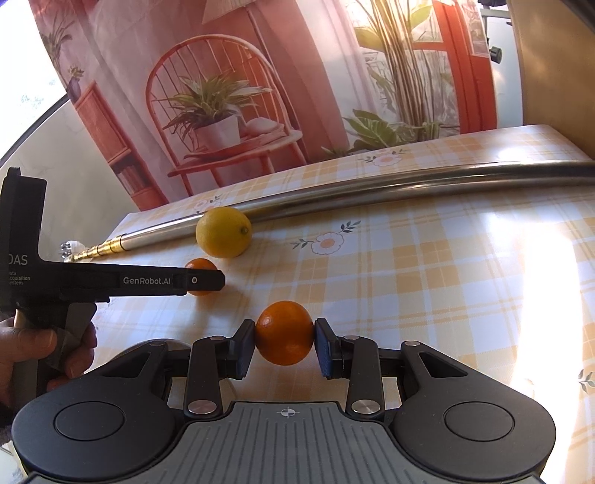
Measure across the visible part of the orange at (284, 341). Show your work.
True span ≈ 3.2 cm
Opposite edges: (284, 301), (284, 365)
Span in pixels = 365 − 301 = 64 px
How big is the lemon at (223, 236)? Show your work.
True span ≈ 5.2 cm
Opposite edges: (223, 206), (223, 258)
Span in pixels = 258 − 206 = 52 px
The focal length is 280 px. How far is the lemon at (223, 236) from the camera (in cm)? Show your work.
Depth = focal length × true span ÷ span in pixels = 280 × 5.2 ÷ 52 = 28.0 cm
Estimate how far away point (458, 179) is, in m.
0.22
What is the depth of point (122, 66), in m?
0.56
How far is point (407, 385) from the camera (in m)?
0.07
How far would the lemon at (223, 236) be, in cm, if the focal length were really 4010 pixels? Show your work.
Depth = focal length × true span ÷ span in pixels = 4010 × 5.2 ÷ 52 = 401.0 cm
